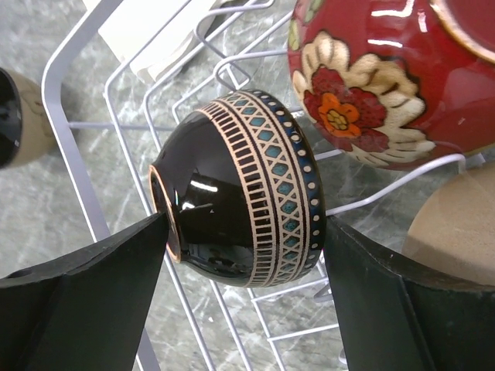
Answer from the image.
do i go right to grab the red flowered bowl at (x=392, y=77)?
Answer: Yes.
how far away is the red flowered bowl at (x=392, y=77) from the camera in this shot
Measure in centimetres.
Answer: Approximately 9.9 centimeters.
